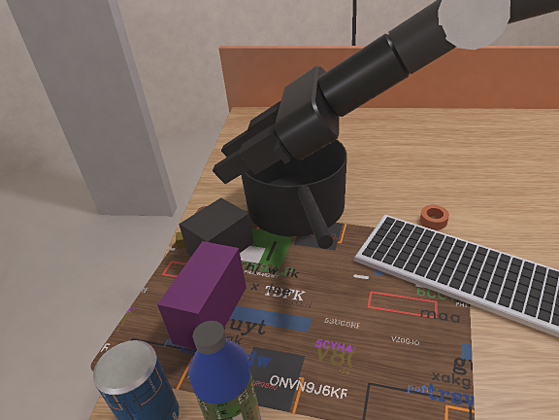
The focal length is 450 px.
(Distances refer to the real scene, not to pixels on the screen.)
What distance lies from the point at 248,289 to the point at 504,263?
1.387 feet

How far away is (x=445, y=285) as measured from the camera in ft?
2.240

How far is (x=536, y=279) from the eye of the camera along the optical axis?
2.198ft

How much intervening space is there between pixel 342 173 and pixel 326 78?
414mm

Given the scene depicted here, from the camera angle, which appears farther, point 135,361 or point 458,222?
point 458,222

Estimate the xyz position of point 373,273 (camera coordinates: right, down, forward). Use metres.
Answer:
(0.158, 0.107, 0.735)

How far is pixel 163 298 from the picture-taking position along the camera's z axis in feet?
2.024

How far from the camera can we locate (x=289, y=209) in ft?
2.569

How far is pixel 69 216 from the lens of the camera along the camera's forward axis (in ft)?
7.916

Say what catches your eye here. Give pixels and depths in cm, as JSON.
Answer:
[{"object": "keyboard", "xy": [511, 288], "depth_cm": 66.1}, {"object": "bottle", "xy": [224, 388], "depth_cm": 45.3}, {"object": "can", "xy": [137, 391], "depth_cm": 48.9}]

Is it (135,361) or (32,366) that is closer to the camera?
(135,361)

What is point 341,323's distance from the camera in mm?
664

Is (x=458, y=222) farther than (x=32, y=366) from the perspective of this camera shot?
No

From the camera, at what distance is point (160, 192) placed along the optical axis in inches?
88.68

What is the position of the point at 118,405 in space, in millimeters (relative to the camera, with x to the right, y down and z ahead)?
(-171, 210, 497)

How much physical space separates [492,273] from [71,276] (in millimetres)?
1868

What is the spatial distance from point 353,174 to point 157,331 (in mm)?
513

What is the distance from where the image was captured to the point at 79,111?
2.022 meters
